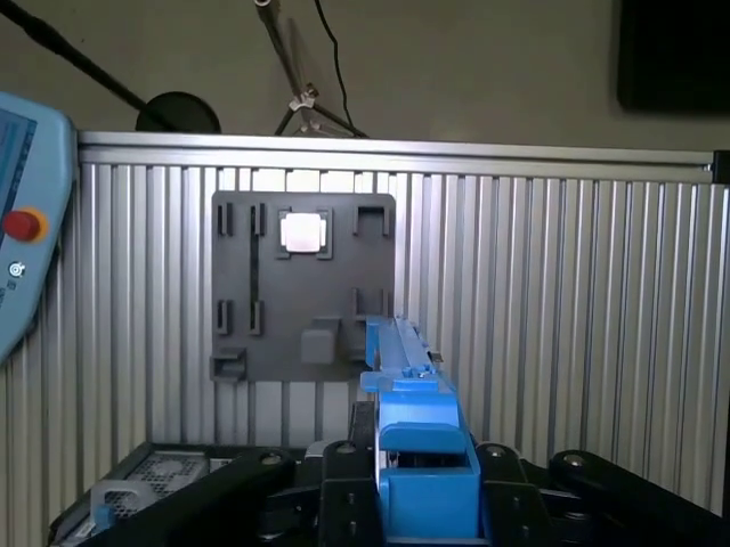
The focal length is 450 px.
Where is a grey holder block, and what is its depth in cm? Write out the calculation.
Location: (294, 295)
Opposite edges: (301, 380), (304, 194)
Size in pixels = sqrt((304 - 301)^2 + (380 - 194)^2) = 186 px
Actual size ≈ 21.1 cm
Depth = focal length * actual size / size in pixels = 450 * 21.1 / 186 = 51.0 cm
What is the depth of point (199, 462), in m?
0.494
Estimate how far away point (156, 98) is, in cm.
126.6
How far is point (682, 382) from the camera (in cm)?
53.8
